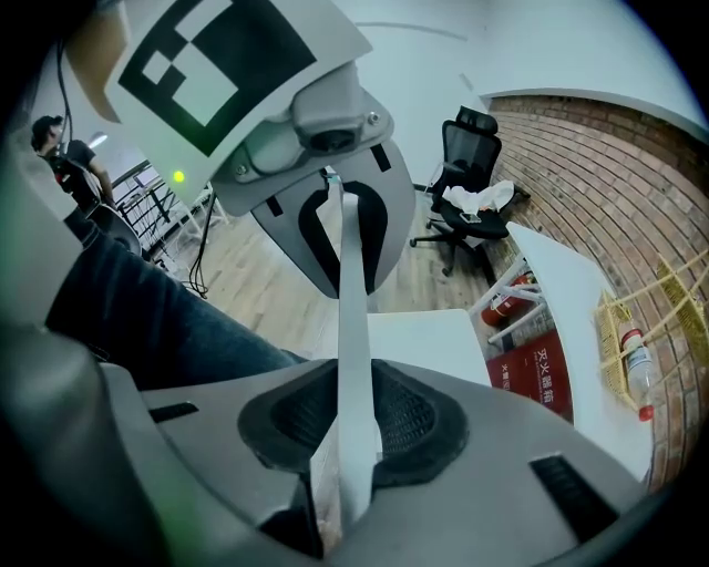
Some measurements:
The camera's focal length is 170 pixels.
For the black swivel chair at (468, 184) and the spot at pixel (399, 189), which is farther from the camera? Return JSON.
Answer: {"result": "black swivel chair at (468, 184)"}
Can you tell me whether the spot at pixel (425, 234) or the spot at pixel (305, 268) is closer to the camera? Return JSON.
Answer: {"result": "spot at pixel (305, 268)"}
How much depth separates the spot at pixel (389, 255) from the spot at pixel (322, 212), in centimetres? Return JSON.
Answer: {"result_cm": 156.5}
